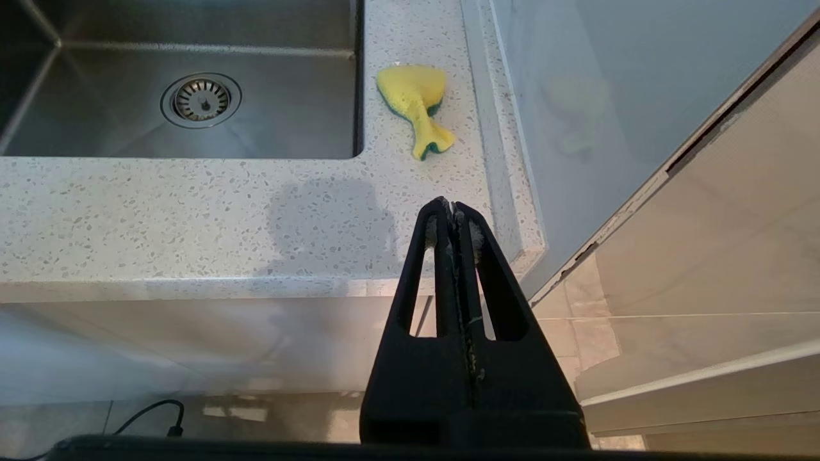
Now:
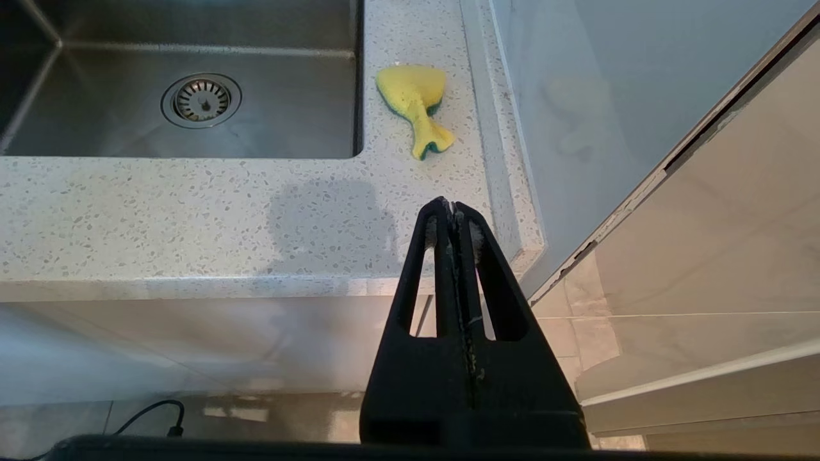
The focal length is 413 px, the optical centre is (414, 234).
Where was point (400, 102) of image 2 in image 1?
[400, 102]
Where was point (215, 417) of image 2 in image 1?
[215, 417]
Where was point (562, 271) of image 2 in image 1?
[563, 273]
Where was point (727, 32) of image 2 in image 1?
[730, 34]
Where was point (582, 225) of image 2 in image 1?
[583, 226]
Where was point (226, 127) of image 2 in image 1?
[226, 127]
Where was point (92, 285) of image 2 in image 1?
[92, 286]
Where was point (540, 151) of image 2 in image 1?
[541, 152]
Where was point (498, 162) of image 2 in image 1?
[499, 163]
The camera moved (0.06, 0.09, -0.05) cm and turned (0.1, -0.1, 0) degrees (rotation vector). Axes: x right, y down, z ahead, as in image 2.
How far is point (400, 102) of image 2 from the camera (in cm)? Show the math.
Match in image 1: (400, 102)
Lens distortion: small
Without the rotation = (400, 102) rotated by (-0.1, 0.1, 0) degrees = (401, 103)
Shift in x = 401 - 400 = 1 px, too small to triangulate
Depth by eye ≈ 34.7 cm
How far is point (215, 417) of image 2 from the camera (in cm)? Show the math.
Match in image 1: (215, 417)
Lens distortion: small
Without the rotation = (215, 417) rotated by (-0.1, 0.1, 0) degrees = (216, 418)
Shift in x = 216 - 215 = 1 px, too small to triangulate
Depth by eye ≈ 94.7 cm
